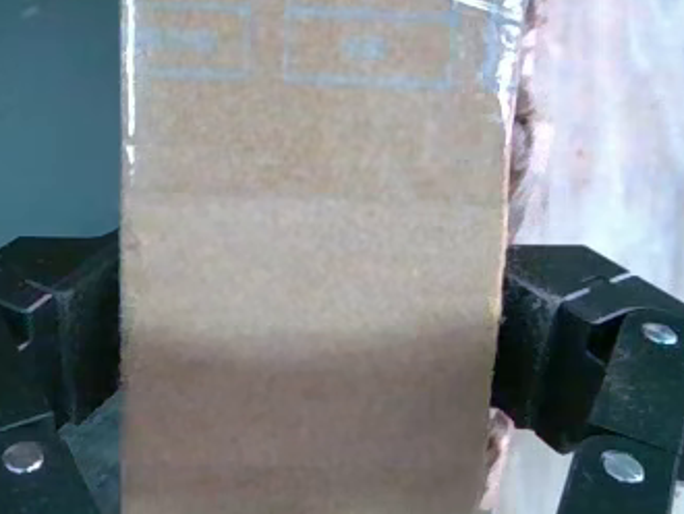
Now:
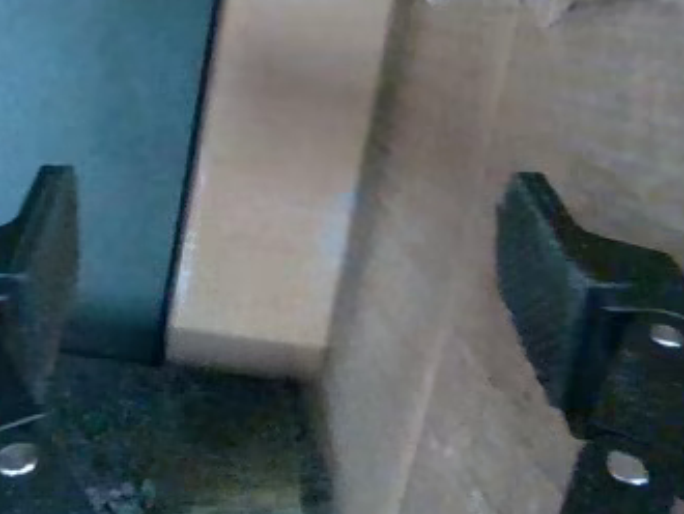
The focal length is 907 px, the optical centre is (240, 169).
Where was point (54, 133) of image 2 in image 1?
[114, 150]
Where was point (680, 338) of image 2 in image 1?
on the gripper
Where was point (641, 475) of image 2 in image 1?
on the gripper
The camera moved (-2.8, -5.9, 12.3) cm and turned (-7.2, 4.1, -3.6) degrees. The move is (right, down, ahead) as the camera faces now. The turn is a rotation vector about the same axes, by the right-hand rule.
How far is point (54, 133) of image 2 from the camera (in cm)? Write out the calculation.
Same point in image 1: (114, 150)
Lens distortion: small
Without the rotation = (114, 150) rotated by (7.2, -4.1, 3.6) degrees = (50, 24)
Disparity in y = 24 − 133 = -109 px
Pixels from centre = 24 − 169 = -145 px
Depth = (focal length × move down − pixels from centre × move ahead) ÷ disparity = (907 × (-5.9) − (-145) × 12.3) ÷ (-109) = (-5351.3 − (-1783.5)) ÷ (-109) = -3567.8 ÷ (-109) = 32.7 cm
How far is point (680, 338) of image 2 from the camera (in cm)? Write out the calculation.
Same point in image 1: it moves with the camera, so can't triangulate
Depth by eye ≈ 11.0 cm
